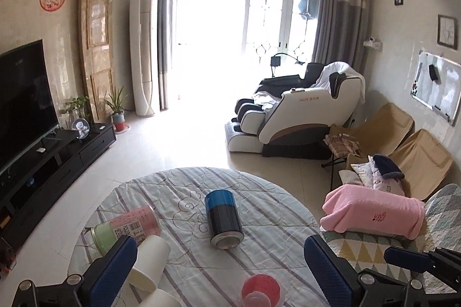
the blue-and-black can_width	6.0 cm
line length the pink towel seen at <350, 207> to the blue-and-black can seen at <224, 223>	65.1 cm
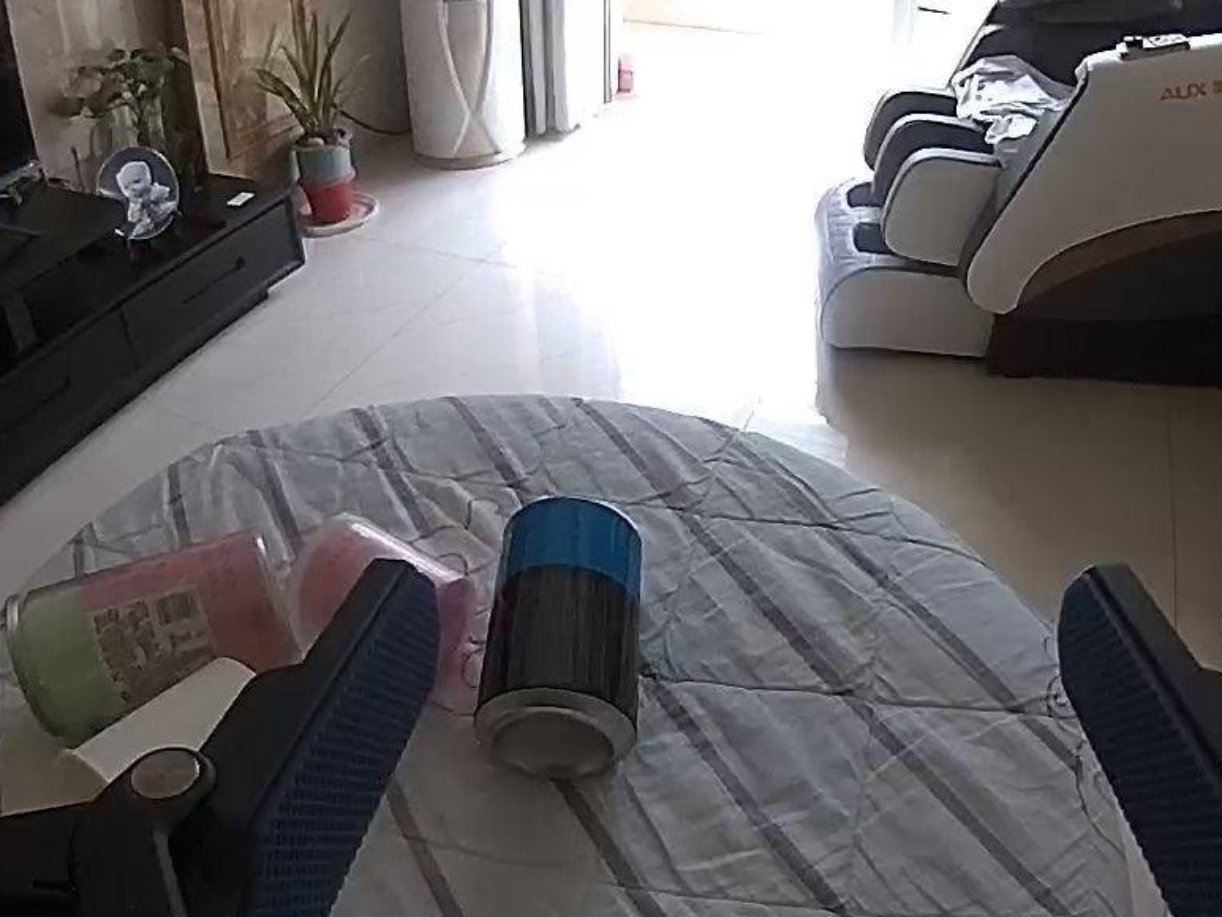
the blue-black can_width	6.0 cm
